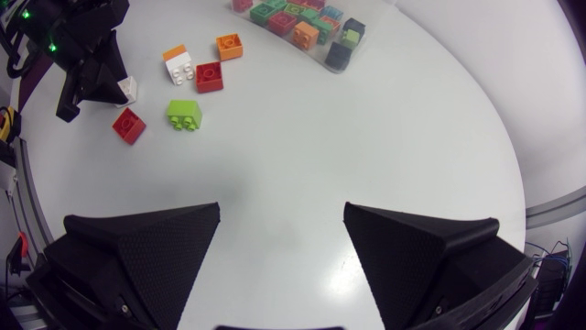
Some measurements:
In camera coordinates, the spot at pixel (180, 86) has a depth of 24 centimetres.
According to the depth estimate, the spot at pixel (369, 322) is 17 centimetres from the camera.
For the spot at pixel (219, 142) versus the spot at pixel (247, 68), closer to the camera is the spot at pixel (219, 142).
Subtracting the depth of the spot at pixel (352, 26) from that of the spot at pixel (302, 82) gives 7 centimetres.
